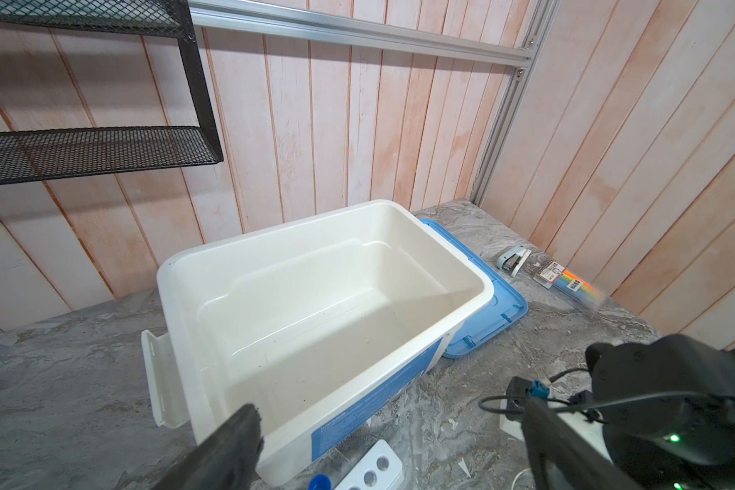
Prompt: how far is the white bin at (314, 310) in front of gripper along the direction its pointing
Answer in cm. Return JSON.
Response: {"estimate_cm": 32.8}

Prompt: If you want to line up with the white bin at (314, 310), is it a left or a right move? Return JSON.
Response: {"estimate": "left"}

